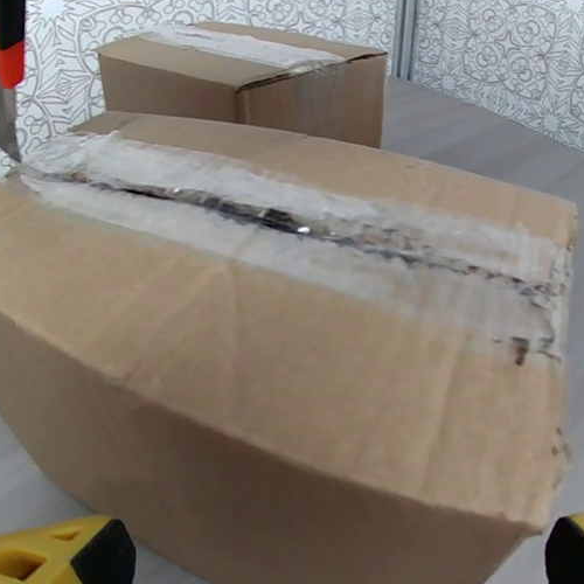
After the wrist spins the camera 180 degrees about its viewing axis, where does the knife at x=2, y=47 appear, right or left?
Right
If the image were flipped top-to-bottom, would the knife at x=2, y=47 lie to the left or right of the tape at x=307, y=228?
Left
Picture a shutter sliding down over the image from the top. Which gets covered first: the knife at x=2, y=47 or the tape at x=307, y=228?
The knife
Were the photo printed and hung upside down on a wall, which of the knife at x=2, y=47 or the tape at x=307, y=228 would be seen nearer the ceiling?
The tape
